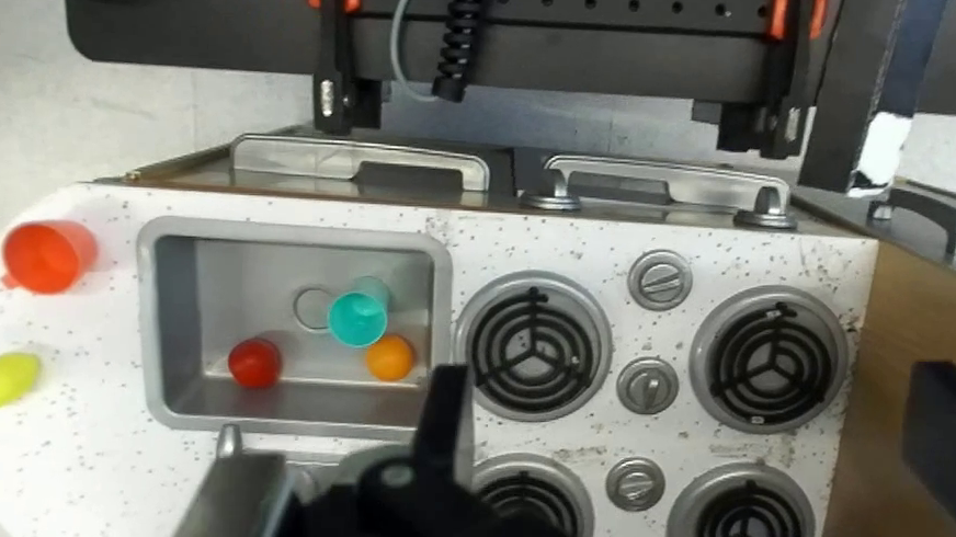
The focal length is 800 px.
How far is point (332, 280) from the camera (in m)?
0.719
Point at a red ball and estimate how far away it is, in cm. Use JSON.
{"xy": [255, 363], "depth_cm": 70.3}
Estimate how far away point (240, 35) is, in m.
0.467
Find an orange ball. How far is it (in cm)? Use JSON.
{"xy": [391, 356], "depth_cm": 70.3}
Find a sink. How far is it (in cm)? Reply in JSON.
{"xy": [149, 345], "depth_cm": 66.0}
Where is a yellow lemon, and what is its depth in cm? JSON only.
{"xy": [2, 380], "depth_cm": 64.0}
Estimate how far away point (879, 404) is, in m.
0.636
